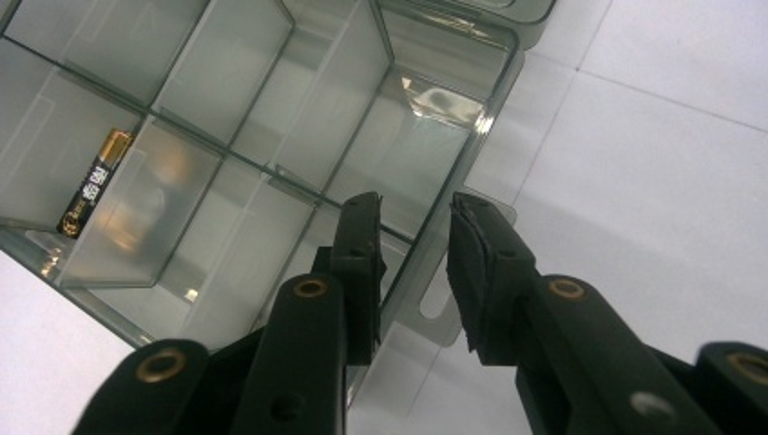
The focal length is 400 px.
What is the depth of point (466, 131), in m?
0.148
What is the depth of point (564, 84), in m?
0.143
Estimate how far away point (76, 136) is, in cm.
15.6
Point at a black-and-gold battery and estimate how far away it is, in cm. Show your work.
Pixel: (118, 140)
Edge pixels: (65, 235), (123, 132)
Size in the image = √((123 - 65)² + (235 - 132)²) = 118 px
Real size ≈ 4.8 cm
Depth = focal length × real size / size in the image = 400 × 4.8 / 118 = 16.3 cm
